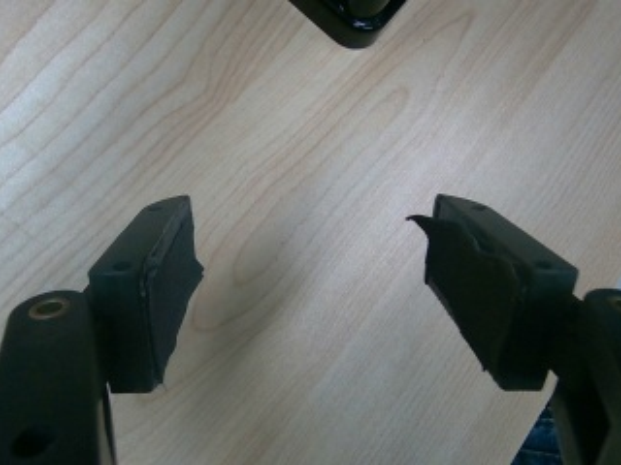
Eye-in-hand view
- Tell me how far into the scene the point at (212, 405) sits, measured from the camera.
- Maybe 14.6 centimetres.
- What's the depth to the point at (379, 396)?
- Somewhere near 16.1 centimetres.
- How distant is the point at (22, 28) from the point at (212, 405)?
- Best guess: 15.0 centimetres.
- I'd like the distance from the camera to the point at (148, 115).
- Depth: 15.0 centimetres.
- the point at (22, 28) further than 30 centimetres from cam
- nope
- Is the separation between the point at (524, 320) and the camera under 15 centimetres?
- yep
